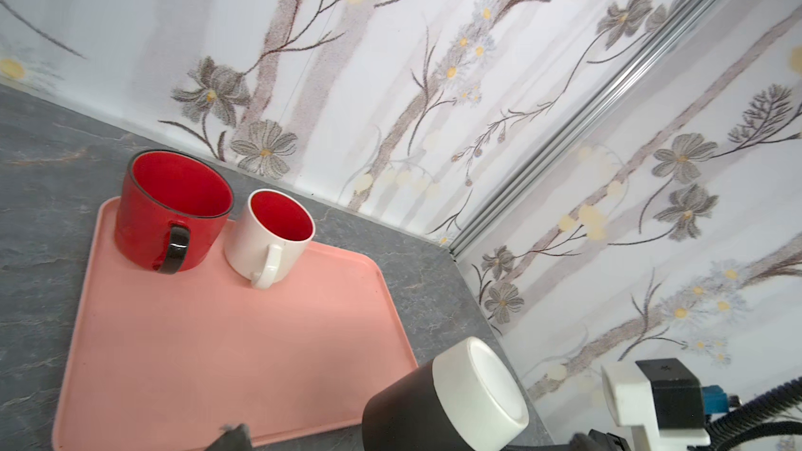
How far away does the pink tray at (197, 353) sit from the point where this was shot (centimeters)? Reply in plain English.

Measured from the camera, the pink tray at (197, 353) is 30.6 centimeters away.

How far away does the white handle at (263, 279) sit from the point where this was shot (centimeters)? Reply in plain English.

Measured from the camera, the white handle at (263, 279) is 35.5 centimeters away.

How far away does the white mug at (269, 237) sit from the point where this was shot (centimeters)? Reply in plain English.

Measured from the camera, the white mug at (269, 237) is 35.4 centimeters away.

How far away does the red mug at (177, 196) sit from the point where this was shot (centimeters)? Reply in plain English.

Measured from the camera, the red mug at (177, 196) is 34.9 centimeters away.

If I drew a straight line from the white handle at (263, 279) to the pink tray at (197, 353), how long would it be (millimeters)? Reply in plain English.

The distance of the white handle at (263, 279) from the pink tray at (197, 353) is about 91 millimeters.

